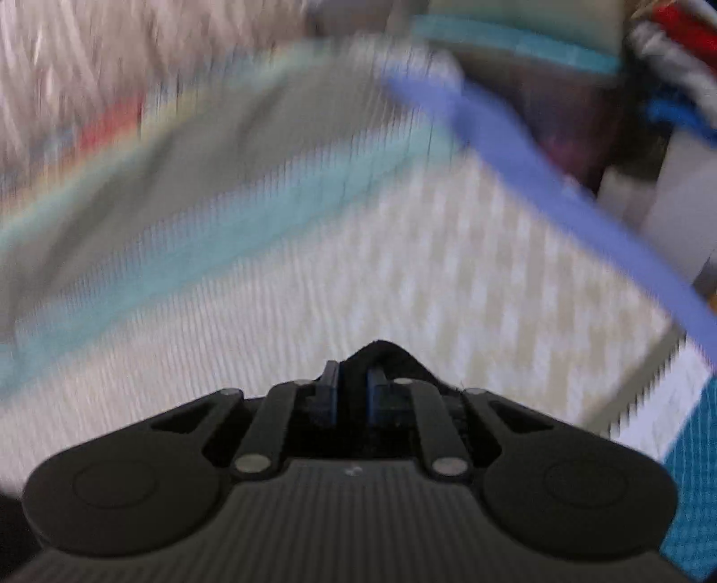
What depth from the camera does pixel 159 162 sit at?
36.1 cm

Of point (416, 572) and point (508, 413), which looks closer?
point (416, 572)

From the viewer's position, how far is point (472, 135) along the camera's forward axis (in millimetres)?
340

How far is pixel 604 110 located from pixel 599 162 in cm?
6.7

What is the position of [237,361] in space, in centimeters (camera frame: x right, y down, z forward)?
(-7.8, 5.0, 21.8)

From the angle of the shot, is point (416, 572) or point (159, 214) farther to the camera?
point (159, 214)

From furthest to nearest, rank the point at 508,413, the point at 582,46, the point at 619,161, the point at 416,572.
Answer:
the point at 619,161 → the point at 582,46 → the point at 508,413 → the point at 416,572

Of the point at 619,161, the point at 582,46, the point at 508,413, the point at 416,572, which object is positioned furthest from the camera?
the point at 619,161

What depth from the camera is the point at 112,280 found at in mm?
313

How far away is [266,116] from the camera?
369mm

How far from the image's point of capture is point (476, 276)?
0.743ft

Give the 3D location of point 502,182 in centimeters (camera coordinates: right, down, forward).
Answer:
(15.0, -10.5, 29.5)

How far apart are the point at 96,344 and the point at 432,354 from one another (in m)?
0.310

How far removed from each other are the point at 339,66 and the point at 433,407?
45.4 centimetres

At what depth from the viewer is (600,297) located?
193 millimetres

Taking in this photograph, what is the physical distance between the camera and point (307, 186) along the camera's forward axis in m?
0.332

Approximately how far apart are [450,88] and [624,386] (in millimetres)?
386

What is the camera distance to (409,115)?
1.161ft

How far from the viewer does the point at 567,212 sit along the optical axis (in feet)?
0.847

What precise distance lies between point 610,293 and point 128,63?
1.230m

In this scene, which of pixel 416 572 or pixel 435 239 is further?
pixel 435 239

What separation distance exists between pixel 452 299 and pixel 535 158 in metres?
0.234

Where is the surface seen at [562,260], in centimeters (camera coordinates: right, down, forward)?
(16.3, -2.2, 22.1)
